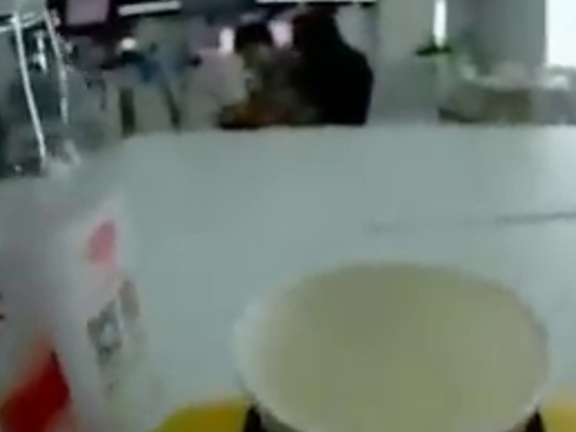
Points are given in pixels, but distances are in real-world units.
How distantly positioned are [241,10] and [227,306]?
3.254 meters

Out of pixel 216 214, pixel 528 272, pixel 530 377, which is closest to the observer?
pixel 530 377

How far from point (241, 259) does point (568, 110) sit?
2922 mm

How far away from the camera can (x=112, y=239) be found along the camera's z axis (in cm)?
9.8

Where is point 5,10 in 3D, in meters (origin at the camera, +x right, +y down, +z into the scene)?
(-0.057, -0.038, 0.073)

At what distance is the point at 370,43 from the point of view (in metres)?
5.444

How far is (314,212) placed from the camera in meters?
0.438

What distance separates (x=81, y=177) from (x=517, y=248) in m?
0.319

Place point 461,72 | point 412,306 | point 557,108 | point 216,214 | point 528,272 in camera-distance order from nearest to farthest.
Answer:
point 412,306, point 528,272, point 216,214, point 557,108, point 461,72

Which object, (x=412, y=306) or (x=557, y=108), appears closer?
(x=412, y=306)

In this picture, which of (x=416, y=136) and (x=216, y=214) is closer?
(x=216, y=214)

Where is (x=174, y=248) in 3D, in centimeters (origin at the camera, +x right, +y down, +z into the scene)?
(-9.2, 2.6, 37.4)

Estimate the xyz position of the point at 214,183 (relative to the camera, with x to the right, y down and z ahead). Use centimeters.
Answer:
(-8.9, -3.8, 56.6)

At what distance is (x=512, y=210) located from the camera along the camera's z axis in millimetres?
407

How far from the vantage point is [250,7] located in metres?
3.171

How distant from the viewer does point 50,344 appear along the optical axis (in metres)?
0.079

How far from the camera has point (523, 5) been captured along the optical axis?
13.640ft

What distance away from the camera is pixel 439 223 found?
39.1 centimetres

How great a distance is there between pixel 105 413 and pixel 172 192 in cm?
46.9

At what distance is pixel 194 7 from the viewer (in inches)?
117.26

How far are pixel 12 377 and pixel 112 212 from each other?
0.138 feet

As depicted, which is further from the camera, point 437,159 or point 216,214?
point 437,159
